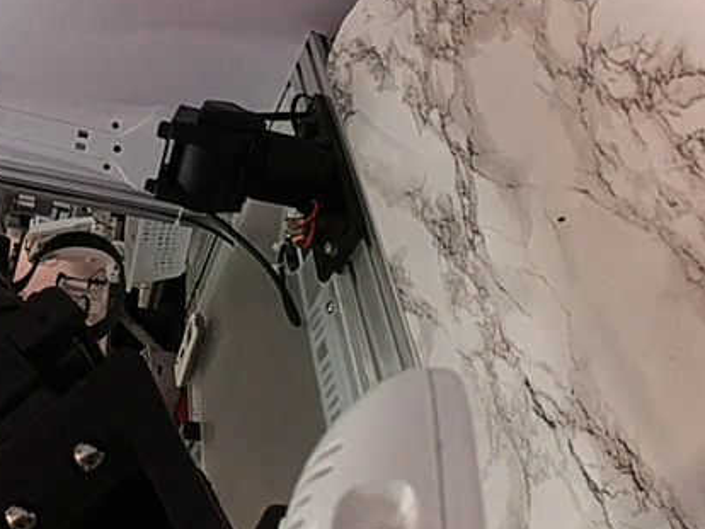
Q1. Estimate the distance between the camera and the spot at (494, 123).
A1. I'd say 32.0 cm.

Q2. Would you say the spot at (366, 262) is behind the spot at (555, 254), depth-wise, from the camera's view? (Y/N)
A2. Y

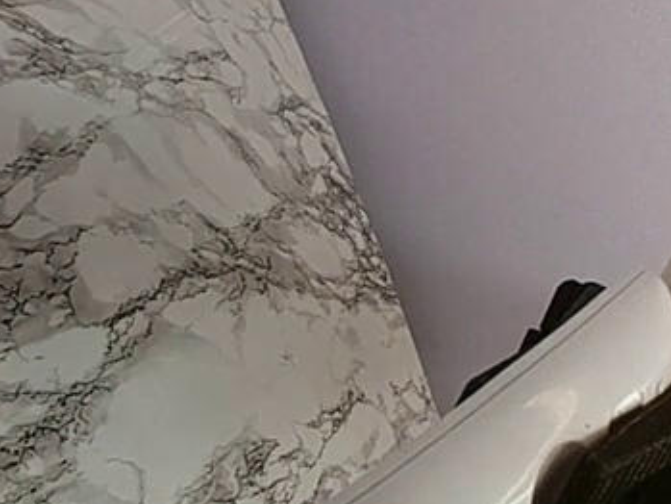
Q3. Estimate the distance between the camera and the spot at (354, 281).
A3. I'd say 59.8 cm.

Q4. Would you say the spot at (258, 197) is behind the spot at (341, 116), depth-wise, from the camera's view? (Y/N)
A4. N

